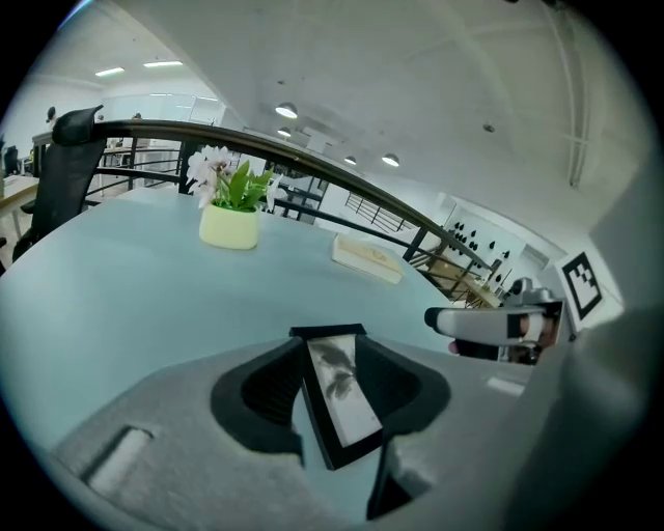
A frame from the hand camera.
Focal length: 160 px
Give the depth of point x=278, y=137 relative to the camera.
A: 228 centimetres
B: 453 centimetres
B
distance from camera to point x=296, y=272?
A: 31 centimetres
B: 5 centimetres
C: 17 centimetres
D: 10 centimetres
A
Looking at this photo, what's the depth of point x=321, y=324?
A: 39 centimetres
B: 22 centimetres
B
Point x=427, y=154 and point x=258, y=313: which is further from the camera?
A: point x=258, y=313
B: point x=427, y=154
B
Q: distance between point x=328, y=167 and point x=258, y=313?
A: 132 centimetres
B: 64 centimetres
B
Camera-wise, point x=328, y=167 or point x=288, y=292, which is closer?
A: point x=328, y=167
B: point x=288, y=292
B
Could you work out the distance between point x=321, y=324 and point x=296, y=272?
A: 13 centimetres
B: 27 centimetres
A
